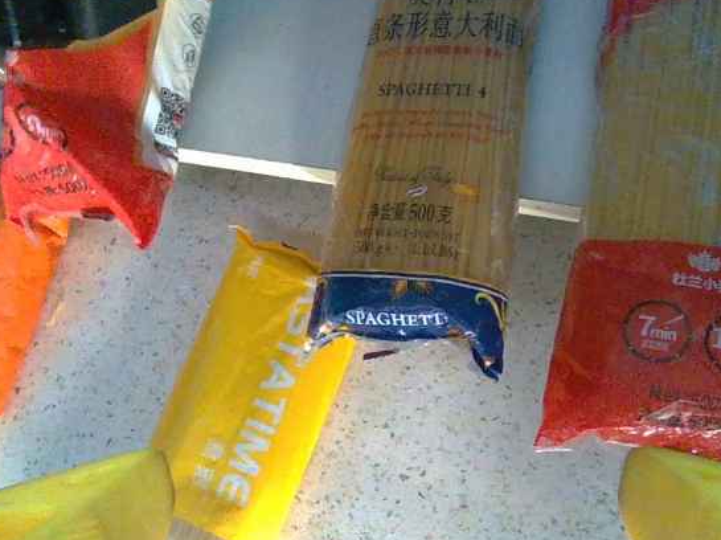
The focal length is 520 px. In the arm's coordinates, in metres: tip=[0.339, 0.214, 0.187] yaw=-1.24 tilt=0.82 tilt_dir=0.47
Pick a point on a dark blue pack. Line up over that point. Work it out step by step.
Dark blue pack: pixel (425, 159)
Spot straight below the gripper: (447, 474)
Error right in the picture: about 0.003 m
Error up in the picture: about 0.119 m
Picture right, in the arm's axes = (cos(yaw), sin(yaw)) = (cos(-1.24), sin(-1.24)) = (0.325, -0.946)
Picture up, in the arm's axes = (-sin(yaw), cos(yaw)) = (0.946, 0.325)
Move = error right * picture right + error up * picture up = 0.003 * (0.325, -0.946) + 0.119 * (0.946, 0.325) = (0.114, 0.036) m
Target = tip + move = (0.339, 0.214) + (0.114, 0.036) = (0.453, 0.250) m
Length of the move = sqrt(0.114^2 + 0.036^2) = 0.120 m
Lined up to begin with (within 0.02 m)? 0.120 >= 0.02, so no
